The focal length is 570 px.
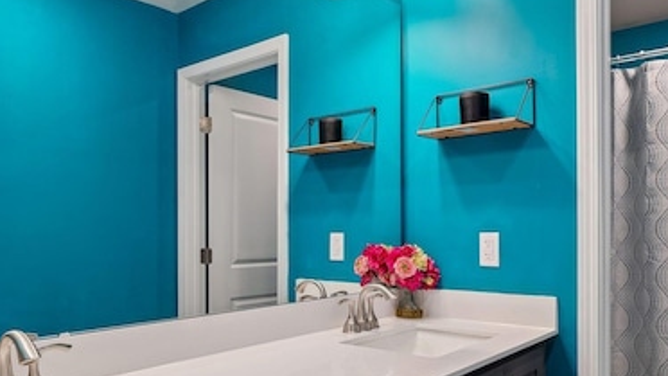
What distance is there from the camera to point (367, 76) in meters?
2.10

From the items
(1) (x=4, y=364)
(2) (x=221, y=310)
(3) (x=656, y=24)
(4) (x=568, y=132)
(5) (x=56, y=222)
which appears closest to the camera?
(1) (x=4, y=364)

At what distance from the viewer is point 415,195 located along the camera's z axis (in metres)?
2.15

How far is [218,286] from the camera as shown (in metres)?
1.52

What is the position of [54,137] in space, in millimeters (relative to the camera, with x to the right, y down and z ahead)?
(-588, -104, 1189)

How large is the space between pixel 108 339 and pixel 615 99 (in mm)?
2546

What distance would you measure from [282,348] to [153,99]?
2.45 ft

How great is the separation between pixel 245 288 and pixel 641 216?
2.03 meters

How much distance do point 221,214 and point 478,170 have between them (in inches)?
36.7

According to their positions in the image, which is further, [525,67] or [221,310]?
[525,67]

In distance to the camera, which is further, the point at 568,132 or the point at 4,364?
the point at 568,132

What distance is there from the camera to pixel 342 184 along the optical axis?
6.60ft

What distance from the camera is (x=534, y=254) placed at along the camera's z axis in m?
1.85

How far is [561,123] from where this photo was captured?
1.83m

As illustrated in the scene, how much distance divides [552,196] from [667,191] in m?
1.16

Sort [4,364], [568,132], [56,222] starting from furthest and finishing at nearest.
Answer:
[568,132]
[56,222]
[4,364]

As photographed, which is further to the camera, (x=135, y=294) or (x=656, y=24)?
(x=656, y=24)

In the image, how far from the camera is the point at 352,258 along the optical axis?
2000mm

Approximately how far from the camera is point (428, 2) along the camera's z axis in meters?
2.15

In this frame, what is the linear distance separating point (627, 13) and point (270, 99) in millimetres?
2278

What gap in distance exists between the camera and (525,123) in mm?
1835

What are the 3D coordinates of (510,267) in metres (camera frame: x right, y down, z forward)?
(0.58, 0.26, 1.89)

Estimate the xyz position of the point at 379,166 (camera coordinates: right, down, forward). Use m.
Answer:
(0.17, -0.08, 2.12)
